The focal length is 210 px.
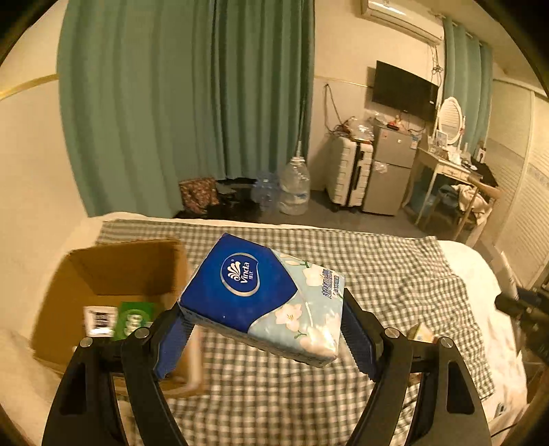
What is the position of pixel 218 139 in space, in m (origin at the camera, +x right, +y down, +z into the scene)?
(-0.464, -0.920, 1.876)

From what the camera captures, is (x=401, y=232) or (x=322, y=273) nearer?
(x=322, y=273)

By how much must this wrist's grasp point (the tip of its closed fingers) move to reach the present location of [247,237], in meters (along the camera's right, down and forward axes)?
(-0.045, -0.028, 0.396)

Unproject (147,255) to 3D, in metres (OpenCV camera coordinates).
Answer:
(-0.203, 0.036, 0.320)

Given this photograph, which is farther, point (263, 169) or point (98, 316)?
point (263, 169)

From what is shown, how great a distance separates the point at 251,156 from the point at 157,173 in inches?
45.26

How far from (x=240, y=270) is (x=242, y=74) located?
81.96 inches

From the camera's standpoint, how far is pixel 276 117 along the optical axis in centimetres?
176.2

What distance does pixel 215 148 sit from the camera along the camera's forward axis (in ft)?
6.29

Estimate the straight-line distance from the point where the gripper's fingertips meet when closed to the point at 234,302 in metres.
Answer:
0.05

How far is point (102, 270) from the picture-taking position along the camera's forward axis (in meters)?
0.32

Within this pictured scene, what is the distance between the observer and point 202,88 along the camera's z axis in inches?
56.49

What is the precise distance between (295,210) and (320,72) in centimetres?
128.6

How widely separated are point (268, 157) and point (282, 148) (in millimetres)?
178

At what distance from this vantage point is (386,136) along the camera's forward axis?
1.34 metres

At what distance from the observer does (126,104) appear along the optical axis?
674mm

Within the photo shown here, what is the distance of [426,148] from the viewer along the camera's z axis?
143.9 centimetres

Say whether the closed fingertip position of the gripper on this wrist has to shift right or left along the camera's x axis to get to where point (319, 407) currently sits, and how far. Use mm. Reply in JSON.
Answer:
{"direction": "right", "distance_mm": 84}

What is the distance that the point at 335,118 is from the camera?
1.66m

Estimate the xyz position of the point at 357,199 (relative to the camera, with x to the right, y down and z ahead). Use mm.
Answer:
(789, -303, 1695)

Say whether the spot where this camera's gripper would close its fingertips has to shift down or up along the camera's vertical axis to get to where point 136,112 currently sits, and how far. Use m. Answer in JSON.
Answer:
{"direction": "up", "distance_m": 0.638}

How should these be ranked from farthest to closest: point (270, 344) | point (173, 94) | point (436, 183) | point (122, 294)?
point (436, 183), point (173, 94), point (122, 294), point (270, 344)

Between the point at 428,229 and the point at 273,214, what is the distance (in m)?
1.50

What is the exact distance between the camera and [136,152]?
852mm

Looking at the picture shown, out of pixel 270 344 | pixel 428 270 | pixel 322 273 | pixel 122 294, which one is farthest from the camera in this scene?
pixel 428 270

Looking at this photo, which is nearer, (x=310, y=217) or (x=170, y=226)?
(x=170, y=226)

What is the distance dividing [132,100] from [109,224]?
0.66 meters
